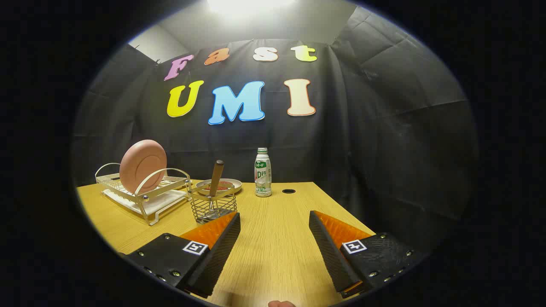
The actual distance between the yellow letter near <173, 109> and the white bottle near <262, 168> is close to 829 millimeters.
